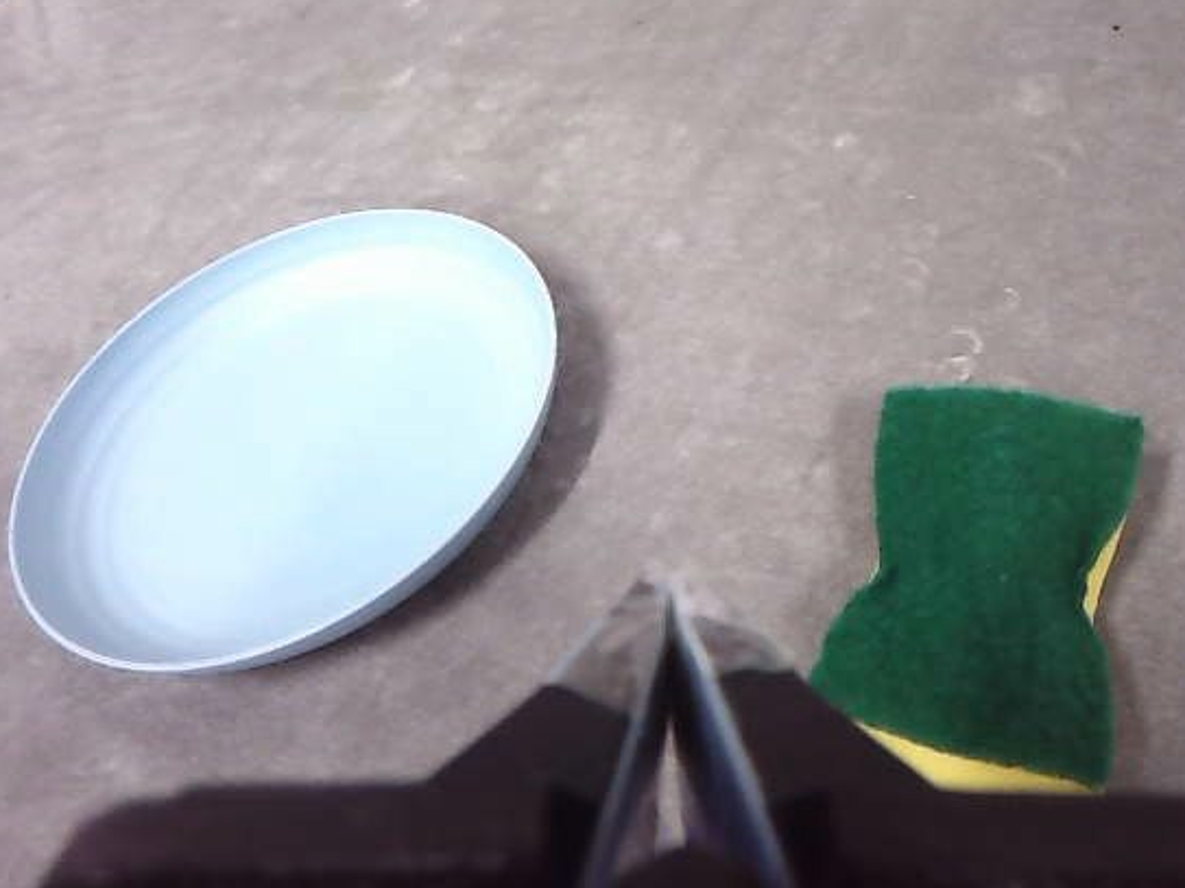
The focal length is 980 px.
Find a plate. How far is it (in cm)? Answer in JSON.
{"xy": [313, 420], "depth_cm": 37.2}
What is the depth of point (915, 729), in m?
0.222
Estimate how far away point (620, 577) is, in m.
0.303
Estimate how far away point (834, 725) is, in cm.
9.0
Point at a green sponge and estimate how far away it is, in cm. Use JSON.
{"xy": [967, 653], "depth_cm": 22.8}
